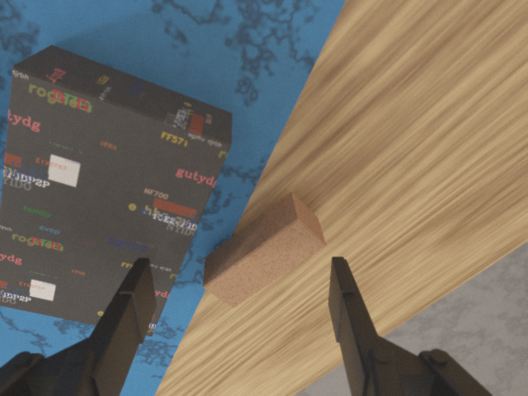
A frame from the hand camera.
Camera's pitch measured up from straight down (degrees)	33
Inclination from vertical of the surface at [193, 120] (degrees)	0
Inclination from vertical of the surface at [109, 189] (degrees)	90
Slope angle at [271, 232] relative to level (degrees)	89
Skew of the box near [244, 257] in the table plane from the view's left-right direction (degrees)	41
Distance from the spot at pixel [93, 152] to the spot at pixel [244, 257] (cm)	8
